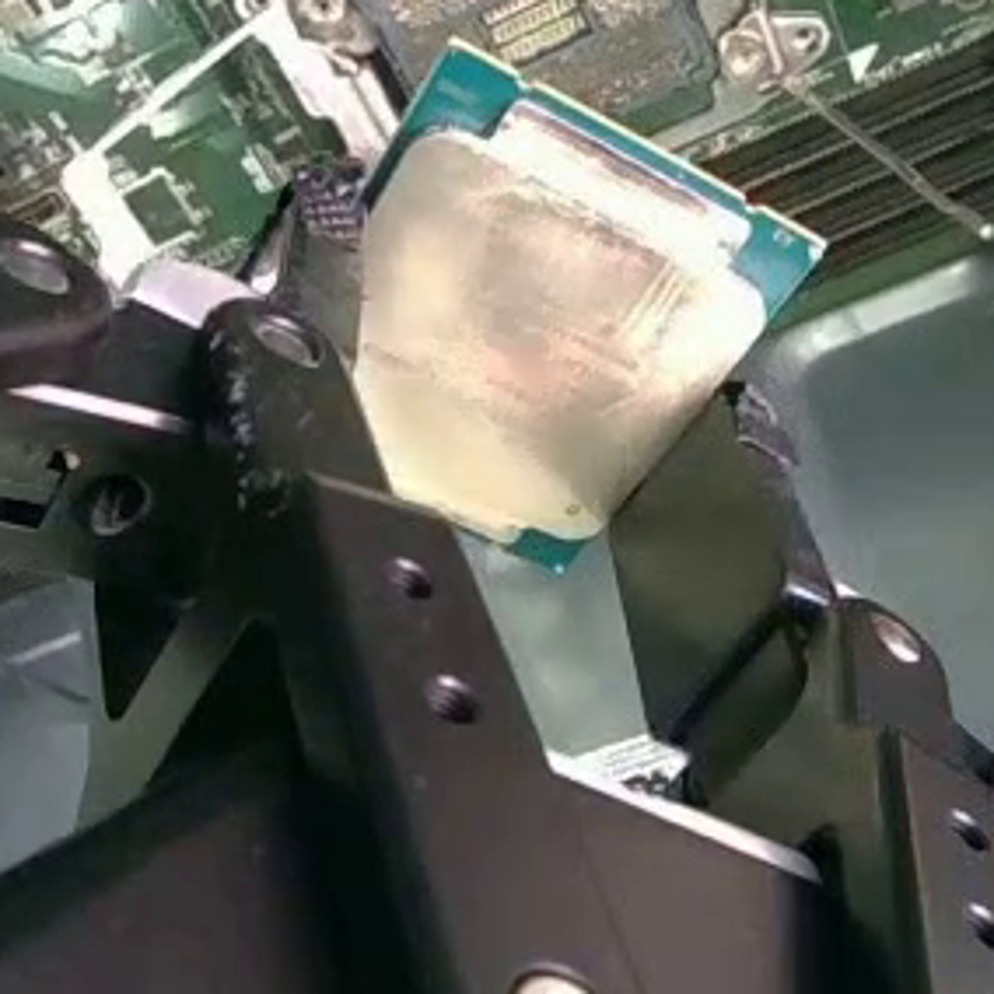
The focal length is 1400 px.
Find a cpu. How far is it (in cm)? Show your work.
Pixel: (554, 341)
Edges: (366, 231), (698, 412)
Size in the image = √((698 − 366)² + (412 − 231)²) = 378 px
True size ≈ 4.1 cm
Depth = focal length × true size / size in the image = 1400 × 4.1 / 378 = 15.2 cm
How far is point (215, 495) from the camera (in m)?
0.10
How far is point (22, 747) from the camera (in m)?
0.34
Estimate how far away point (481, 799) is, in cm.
7.3
